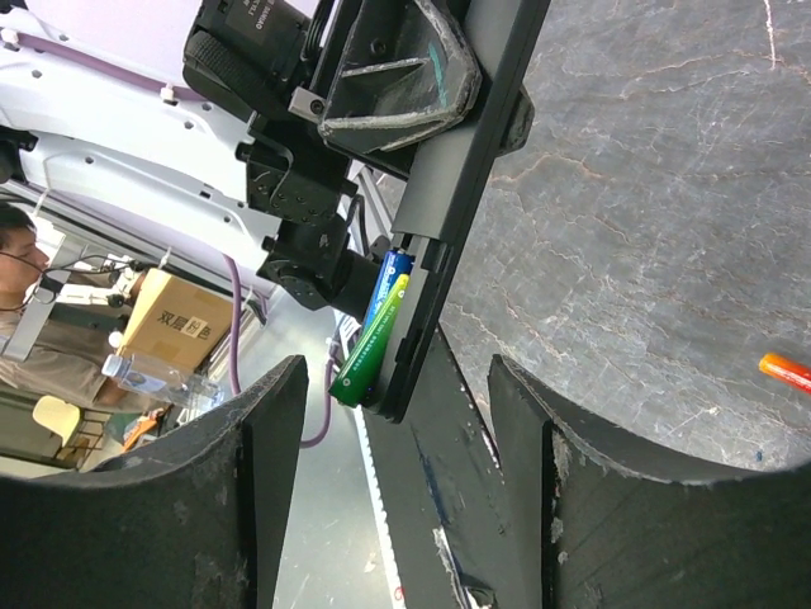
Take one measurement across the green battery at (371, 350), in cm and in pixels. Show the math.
True size ~ 3.5 cm
Opposite edges: (341, 402), (402, 300)
Size in pixels = sqrt((402 - 341)**2 + (402 - 300)**2) = 119 px
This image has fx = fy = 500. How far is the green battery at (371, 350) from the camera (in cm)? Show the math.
Distance from the camera = focal length * true size / size in pixels = 500 * 3.5 / 119 = 14.7 cm
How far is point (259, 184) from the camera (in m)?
0.34
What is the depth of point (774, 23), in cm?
31.5
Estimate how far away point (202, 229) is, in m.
0.42
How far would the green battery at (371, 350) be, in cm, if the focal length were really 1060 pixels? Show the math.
Distance from the camera = focal length * true size / size in pixels = 1060 * 3.5 / 119 = 31.2 cm
